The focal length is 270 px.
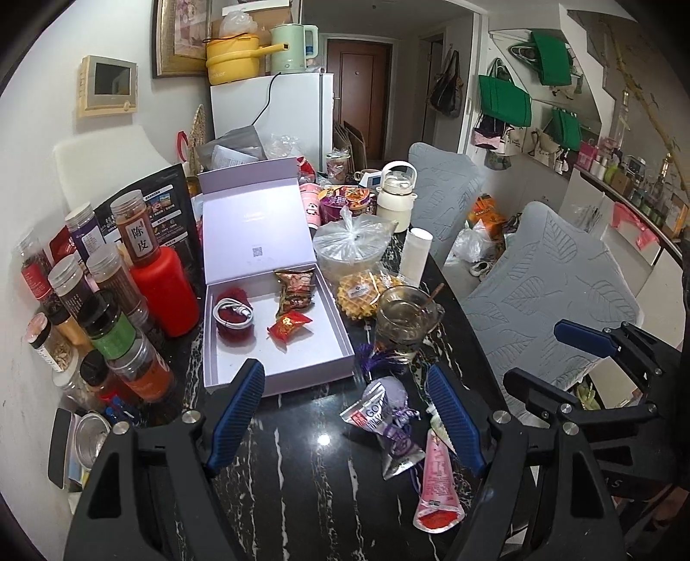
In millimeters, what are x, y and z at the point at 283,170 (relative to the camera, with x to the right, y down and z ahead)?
(-135, -273, 542)

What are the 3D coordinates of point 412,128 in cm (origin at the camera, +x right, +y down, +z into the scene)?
(88.0, -209.9, 285.1)

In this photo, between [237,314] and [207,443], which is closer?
[207,443]

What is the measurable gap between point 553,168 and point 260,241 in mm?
2275

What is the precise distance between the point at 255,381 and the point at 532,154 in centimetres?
257.8

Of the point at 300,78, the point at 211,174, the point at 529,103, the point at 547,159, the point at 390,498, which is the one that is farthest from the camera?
the point at 547,159

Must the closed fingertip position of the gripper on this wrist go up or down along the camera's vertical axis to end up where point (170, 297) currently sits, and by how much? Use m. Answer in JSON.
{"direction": "up", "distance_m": 0.026}

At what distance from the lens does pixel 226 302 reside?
1.398ft

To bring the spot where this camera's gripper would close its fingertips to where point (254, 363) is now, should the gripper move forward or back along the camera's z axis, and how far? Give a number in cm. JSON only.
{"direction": "back", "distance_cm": 2.3}

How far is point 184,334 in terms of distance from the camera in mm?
442

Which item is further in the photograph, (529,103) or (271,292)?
(529,103)

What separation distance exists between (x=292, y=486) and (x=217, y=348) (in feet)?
0.869

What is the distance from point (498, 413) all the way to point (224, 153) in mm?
736

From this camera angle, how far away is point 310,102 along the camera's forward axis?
871mm

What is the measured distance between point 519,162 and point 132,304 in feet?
8.461

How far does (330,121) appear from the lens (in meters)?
0.945

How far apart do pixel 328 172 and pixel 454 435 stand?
945mm

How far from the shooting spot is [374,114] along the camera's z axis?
10.778ft

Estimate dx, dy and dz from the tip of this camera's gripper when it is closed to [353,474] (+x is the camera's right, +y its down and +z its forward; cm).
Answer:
(1.3, 20.6, 16.0)

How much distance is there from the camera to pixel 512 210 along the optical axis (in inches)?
73.97

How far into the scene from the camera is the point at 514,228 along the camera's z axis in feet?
5.537

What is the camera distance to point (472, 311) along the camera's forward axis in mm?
711

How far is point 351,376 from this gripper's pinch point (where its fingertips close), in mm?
291

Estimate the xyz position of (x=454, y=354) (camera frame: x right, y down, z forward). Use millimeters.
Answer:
(198, 112, 434)

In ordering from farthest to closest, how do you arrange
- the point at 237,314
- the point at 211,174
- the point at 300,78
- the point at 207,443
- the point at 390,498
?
the point at 300,78
the point at 211,174
the point at 237,314
the point at 390,498
the point at 207,443

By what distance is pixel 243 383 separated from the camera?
0.304 ft

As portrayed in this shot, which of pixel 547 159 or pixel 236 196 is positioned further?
pixel 547 159
